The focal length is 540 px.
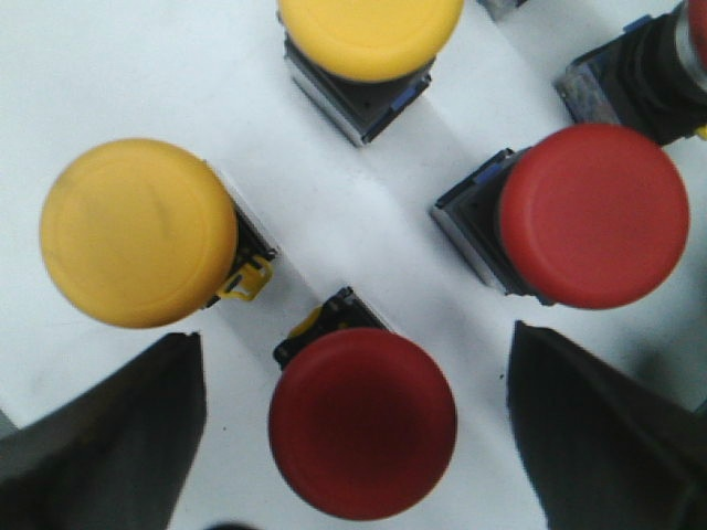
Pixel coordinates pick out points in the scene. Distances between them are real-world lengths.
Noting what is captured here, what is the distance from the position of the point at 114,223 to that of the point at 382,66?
0.06m

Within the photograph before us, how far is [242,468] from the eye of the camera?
18.0 centimetres

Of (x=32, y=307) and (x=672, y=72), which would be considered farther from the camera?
(x=32, y=307)

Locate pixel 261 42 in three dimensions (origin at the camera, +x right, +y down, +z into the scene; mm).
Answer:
(-31, -66, 181)

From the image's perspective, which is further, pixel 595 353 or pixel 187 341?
pixel 595 353

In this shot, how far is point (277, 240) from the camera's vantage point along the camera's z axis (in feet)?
0.59

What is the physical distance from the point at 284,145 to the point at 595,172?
10.4 centimetres

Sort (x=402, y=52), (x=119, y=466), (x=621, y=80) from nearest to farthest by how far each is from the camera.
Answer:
(x=119, y=466), (x=402, y=52), (x=621, y=80)

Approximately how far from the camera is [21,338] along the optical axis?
17.8cm

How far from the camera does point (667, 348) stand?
18.7 cm

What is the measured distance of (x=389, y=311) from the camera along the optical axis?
0.18 meters

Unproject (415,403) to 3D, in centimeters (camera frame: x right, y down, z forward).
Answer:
(1.2, 3.3, 11.0)

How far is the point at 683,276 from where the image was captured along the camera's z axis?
18.7cm

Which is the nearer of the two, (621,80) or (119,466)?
(119,466)

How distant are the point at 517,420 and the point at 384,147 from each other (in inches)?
3.94

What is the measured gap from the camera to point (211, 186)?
109mm

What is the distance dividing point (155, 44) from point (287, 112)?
0.158 feet

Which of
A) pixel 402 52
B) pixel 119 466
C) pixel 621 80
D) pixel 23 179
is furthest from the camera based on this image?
pixel 23 179

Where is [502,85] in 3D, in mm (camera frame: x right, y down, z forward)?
(50, -52, 184)

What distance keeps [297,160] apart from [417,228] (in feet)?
0.15

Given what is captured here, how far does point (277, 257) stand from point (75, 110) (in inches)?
3.20

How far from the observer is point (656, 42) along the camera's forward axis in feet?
0.44

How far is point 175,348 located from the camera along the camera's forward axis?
10.5 centimetres
